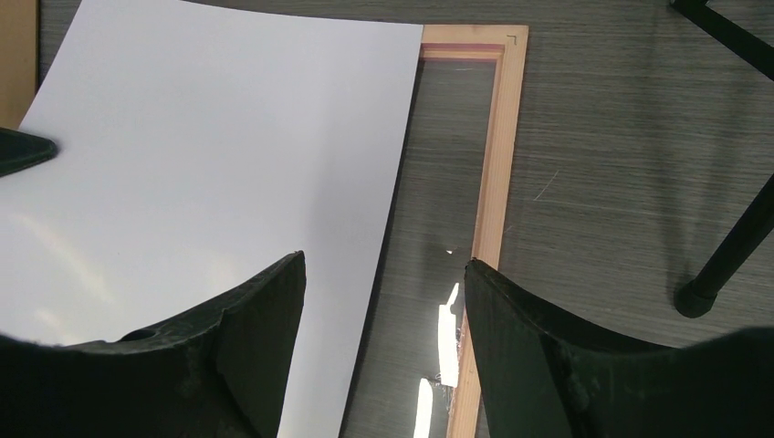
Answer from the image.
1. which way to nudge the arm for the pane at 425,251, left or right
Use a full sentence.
To line up with the pane at 425,251, the gripper must shift right.
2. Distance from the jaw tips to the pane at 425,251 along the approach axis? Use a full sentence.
The pane at 425,251 lies ahead of the gripper tips, along the gripper axis, by 9.7 cm.
